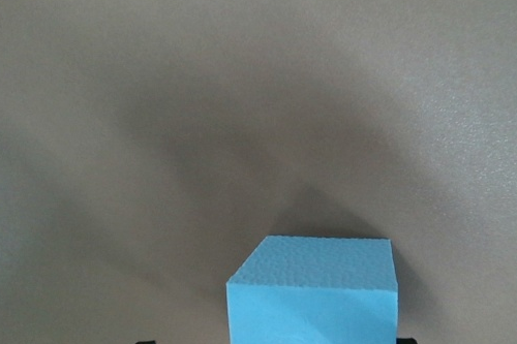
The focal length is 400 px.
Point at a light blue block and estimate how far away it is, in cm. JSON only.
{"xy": [313, 300], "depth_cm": 12.9}
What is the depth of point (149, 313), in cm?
21.1
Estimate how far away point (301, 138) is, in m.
0.18
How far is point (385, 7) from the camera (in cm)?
16.4
